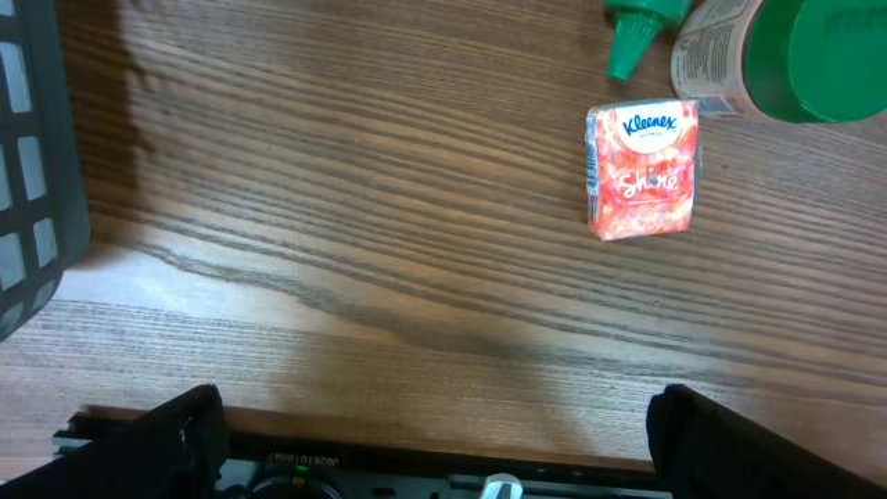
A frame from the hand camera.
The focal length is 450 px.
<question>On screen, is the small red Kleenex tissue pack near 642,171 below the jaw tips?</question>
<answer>No.</answer>
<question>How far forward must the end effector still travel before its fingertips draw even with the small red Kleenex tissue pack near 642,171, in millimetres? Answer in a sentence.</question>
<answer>The along-axis distance from the fingertips to the small red Kleenex tissue pack near 642,171 works out to 167 millimetres.</answer>
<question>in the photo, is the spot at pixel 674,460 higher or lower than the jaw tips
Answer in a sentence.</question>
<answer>The spot at pixel 674,460 is lower in the photo.</answer>
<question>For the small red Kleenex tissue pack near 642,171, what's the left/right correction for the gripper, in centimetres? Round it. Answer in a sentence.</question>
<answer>In the left-right direction, the small red Kleenex tissue pack near 642,171 is displaced from the claw by 11 centimetres to the right.</answer>
